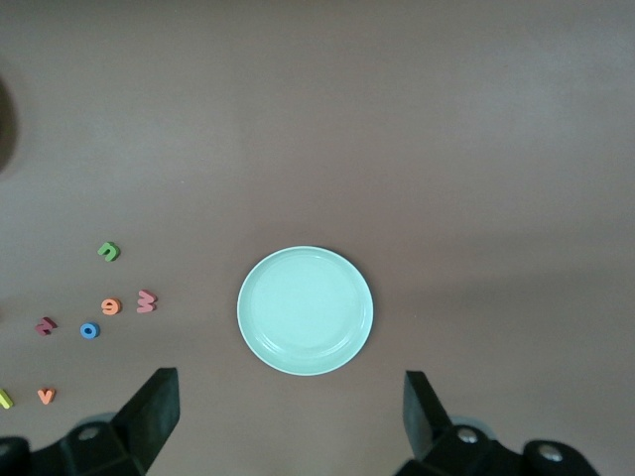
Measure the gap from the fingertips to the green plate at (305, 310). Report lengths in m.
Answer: 0.415 m in a straight line.
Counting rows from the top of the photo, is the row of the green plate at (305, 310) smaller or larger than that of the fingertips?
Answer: The row number is smaller for the green plate at (305, 310).
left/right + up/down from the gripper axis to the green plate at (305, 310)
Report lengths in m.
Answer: The gripper should go 0.008 m to the left and 0.094 m down.
